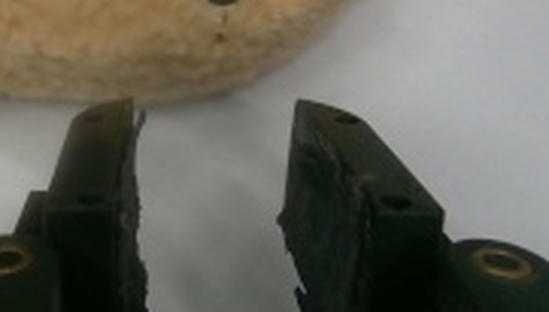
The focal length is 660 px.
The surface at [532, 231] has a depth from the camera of 15.2 cm.
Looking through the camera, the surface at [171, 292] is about 13.1 cm away.
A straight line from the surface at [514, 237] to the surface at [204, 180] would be 6.6 cm long.
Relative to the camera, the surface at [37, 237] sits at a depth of 7.1 cm.
